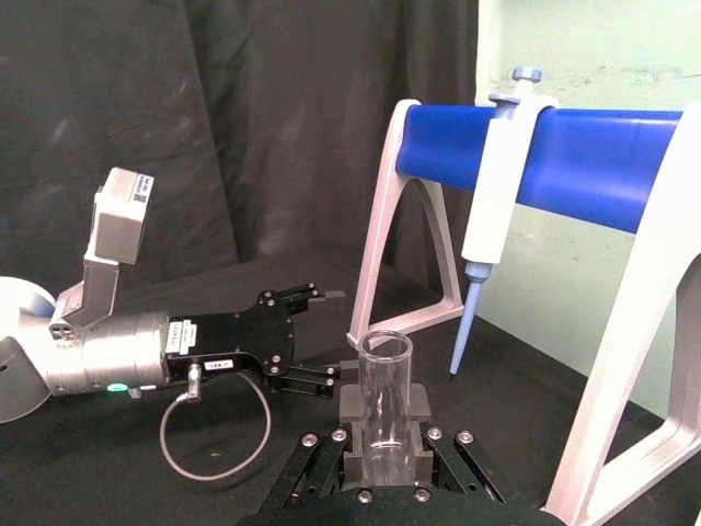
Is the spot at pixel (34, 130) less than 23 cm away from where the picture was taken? No
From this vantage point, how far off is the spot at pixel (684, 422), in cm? The distance between the lens and the spot at pixel (684, 422) is 34.4 cm.
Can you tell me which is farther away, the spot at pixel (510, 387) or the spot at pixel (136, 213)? Comparing the spot at pixel (136, 213) and the spot at pixel (510, 387), the more distant object is the spot at pixel (510, 387).
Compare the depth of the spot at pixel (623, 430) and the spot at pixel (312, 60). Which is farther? As for the spot at pixel (623, 430) and the spot at pixel (312, 60), the farther away is the spot at pixel (312, 60).
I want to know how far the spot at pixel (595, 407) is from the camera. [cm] The spot at pixel (595, 407) has a depth from the camera of 26.4 cm.
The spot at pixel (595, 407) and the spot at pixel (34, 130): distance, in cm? The distance separating the spot at pixel (595, 407) and the spot at pixel (34, 130) is roughly 70.7 cm.
